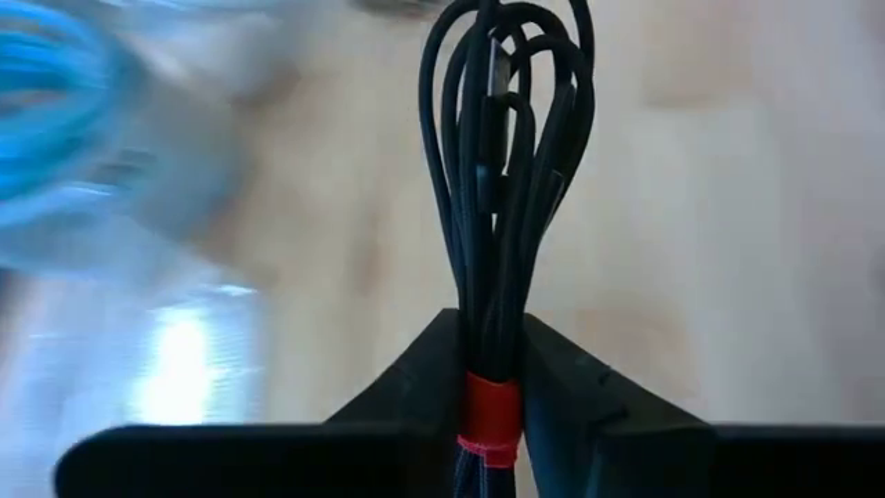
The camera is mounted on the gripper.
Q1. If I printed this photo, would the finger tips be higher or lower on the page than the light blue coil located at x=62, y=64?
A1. lower

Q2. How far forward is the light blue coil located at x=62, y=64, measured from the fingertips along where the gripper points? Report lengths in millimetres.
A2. about 227 millimetres

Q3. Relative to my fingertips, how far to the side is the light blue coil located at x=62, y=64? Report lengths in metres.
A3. 0.270 metres left

